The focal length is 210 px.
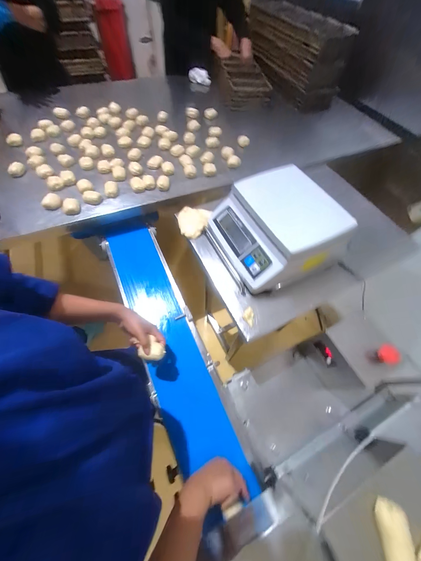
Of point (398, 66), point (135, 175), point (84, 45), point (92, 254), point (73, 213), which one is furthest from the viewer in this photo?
point (84, 45)

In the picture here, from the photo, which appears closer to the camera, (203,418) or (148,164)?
(203,418)

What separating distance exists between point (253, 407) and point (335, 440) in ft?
0.712

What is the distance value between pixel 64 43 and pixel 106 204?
202.9cm

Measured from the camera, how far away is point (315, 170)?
0.709 meters

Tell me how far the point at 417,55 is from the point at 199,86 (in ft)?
3.478

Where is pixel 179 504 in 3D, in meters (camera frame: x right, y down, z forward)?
(-0.052, 0.377, 0.348)

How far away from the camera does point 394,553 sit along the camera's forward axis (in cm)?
30.5

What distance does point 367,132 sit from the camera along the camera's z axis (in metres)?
0.998

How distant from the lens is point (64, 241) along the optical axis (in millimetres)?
1385

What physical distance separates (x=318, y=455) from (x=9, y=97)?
78.96 inches

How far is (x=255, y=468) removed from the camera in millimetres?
511

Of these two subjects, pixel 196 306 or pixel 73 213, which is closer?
pixel 73 213

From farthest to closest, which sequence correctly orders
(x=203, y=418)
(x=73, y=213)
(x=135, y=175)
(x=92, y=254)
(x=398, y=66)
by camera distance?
(x=92, y=254) > (x=398, y=66) > (x=135, y=175) > (x=73, y=213) > (x=203, y=418)

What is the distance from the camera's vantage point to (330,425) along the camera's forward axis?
562 millimetres

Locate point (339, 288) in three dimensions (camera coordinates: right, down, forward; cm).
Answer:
(43.0, 2.8, 69.0)

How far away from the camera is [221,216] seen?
21.15 inches

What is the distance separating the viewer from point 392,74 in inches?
37.24

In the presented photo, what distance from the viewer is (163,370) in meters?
0.588

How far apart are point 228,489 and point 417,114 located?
1701mm

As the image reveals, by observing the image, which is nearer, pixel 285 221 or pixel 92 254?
pixel 285 221

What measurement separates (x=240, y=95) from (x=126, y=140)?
63.0 cm

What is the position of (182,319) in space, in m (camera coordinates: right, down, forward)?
(-0.087, 0.124, 0.652)
